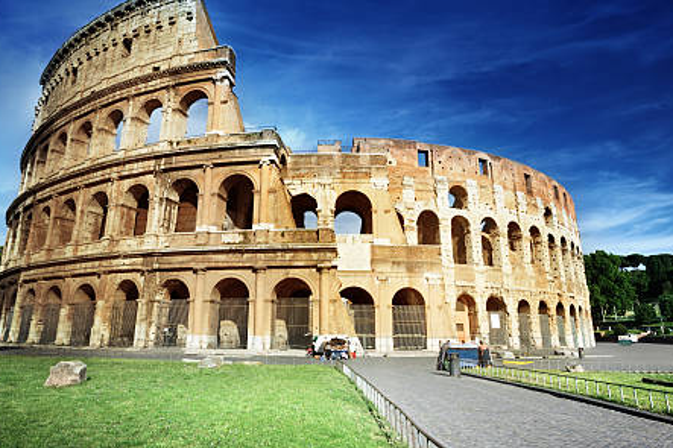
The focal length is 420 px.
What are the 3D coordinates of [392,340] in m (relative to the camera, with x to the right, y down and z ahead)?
(3.00, 6.28, 23.15)

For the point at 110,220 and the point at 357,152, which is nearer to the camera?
the point at 110,220

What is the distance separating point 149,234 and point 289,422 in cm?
1711

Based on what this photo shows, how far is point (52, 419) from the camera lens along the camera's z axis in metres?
6.54

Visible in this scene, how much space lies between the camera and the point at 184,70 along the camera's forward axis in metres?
23.0

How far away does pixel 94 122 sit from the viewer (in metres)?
25.0

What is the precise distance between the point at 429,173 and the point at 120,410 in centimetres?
2455

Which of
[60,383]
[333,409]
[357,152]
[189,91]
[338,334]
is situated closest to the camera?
[333,409]

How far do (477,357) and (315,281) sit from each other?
7.63 metres

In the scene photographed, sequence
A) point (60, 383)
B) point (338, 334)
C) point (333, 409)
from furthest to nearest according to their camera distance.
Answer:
point (338, 334)
point (60, 383)
point (333, 409)

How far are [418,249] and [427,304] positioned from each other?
3075 mm

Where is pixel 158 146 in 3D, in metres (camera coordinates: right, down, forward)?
(-9.88, -4.32, 22.55)

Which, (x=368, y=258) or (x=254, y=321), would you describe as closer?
(x=254, y=321)

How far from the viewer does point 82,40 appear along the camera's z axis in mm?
28515

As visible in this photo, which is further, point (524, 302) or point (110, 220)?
point (524, 302)

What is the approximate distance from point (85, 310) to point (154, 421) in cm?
1880

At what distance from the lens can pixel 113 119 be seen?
25.4 m

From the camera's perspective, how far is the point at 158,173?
72.7 ft

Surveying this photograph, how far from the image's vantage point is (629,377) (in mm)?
14189

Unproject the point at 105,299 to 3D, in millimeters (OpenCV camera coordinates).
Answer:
(-11886, 3866, 21227)

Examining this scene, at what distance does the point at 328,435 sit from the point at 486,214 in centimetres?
2610

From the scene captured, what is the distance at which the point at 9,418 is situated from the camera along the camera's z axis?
656 cm

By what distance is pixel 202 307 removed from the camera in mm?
19962
